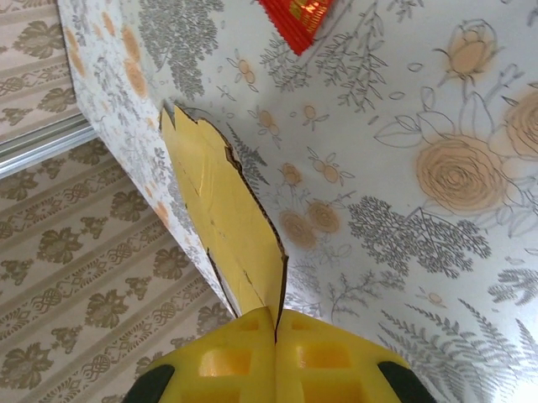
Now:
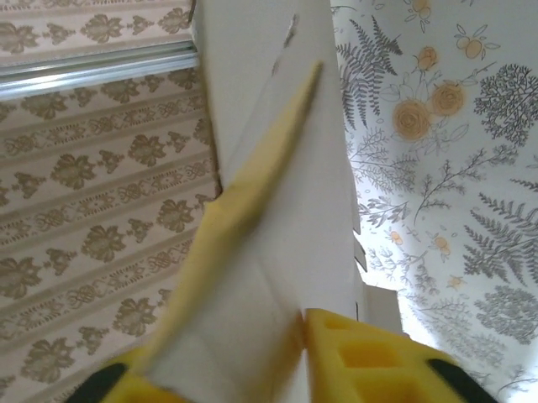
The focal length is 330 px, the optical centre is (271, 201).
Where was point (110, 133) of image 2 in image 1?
[11, 239]
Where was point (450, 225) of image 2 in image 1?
[364, 332]
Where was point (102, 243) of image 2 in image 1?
[24, 368]
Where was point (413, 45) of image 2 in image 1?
[274, 159]
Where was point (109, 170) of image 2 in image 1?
[18, 281]
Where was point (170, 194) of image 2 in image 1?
[95, 287]
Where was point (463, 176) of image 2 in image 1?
[361, 291]
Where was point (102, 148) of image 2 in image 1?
[4, 258]
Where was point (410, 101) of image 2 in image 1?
[290, 212]
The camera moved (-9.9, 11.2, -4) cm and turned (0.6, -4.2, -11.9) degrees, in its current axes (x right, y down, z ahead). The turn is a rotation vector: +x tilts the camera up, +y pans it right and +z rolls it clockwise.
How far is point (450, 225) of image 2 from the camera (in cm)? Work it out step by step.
Same point in image 1: (364, 332)
Lens distortion: small
With the camera's turn undone = (364, 332) rotated by (-0.6, 4.2, 11.9) degrees = (361, 358)
Parallax in y = 358 - 225 = 133 px
Pixels from centre = 358 - 201 = 157 px
Depth = (focal length * move down - pixels from centre * move ahead) / parallax = (330 * 11.2 - 157 * (-4)) / 133 = (3696 - (-628)) / 133 = 4324 / 133 = 32.5 cm
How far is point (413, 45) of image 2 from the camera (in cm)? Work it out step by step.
Same point in image 1: (274, 159)
Lens distortion: small
With the camera's turn undone = (274, 159) rotated by (-0.6, 4.2, 11.9) degrees = (306, 166)
Parallax in y = 166 - 45 = 121 px
Pixels from centre = 166 - 201 = -35 px
Depth = (focal length * move down - pixels from centre * move ahead) / parallax = (330 * 11.2 - (-35) * (-4)) / 121 = (3696 - 140) / 121 = 3556 / 121 = 29.4 cm
